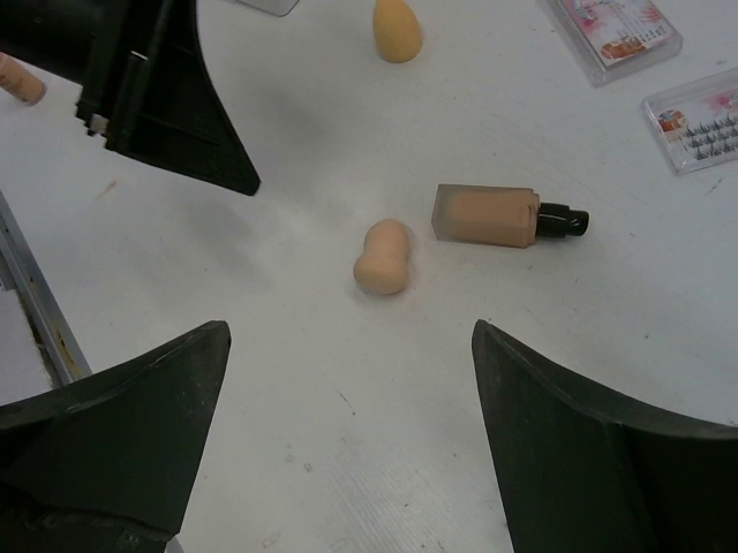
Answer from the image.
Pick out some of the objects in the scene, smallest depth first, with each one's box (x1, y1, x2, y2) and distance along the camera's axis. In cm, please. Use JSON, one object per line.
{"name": "foundation bottle", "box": [432, 184, 589, 248], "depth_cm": 29.6}
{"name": "beige makeup sponge", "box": [353, 219, 411, 295], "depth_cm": 30.6}
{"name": "beige makeup sponge", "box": [372, 0, 423, 63], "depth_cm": 39.0}

